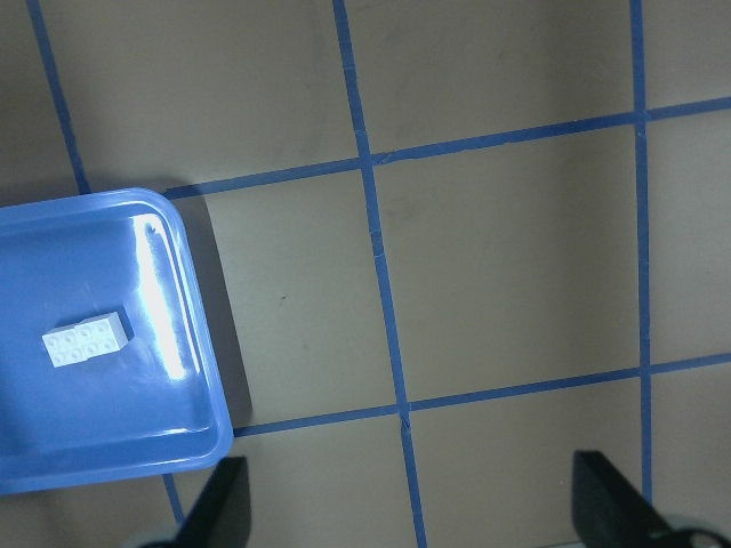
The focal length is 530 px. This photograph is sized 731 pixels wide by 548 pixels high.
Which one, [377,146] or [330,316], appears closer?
[377,146]

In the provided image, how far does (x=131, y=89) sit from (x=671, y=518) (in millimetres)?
673

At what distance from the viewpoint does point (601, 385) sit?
0.52m

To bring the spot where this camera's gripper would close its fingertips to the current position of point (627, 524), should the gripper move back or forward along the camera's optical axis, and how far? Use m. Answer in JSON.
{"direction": "back", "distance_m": 0.047}

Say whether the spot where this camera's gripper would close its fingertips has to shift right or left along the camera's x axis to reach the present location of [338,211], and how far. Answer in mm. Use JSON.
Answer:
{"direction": "left", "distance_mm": 38}

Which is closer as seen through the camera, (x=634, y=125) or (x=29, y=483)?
(x=634, y=125)

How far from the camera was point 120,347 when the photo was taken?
479mm

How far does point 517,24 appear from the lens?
43.2cm

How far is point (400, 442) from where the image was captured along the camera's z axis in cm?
53.0

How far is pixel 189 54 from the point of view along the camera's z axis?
433mm

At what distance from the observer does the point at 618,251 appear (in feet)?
1.59

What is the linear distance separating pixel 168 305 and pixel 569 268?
1.209 feet

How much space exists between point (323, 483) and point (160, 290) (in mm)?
251

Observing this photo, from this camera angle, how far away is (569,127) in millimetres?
454

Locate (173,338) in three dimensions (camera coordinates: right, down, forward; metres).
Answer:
(-0.181, 0.060, 0.495)

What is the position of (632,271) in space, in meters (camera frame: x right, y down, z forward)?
(0.243, -0.003, 0.488)

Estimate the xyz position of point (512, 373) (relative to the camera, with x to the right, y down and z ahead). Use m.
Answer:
(0.139, 0.096, 0.513)

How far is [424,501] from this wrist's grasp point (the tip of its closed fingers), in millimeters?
430

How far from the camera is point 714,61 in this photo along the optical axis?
0.44 m

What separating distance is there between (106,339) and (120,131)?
0.597ft

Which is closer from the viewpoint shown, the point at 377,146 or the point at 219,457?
the point at 377,146

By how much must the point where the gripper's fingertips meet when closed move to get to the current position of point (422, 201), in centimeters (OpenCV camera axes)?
(3.6, -12.2, 30.8)

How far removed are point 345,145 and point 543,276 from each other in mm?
215

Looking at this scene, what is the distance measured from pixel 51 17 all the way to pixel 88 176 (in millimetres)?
127

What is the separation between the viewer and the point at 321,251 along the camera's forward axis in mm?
478
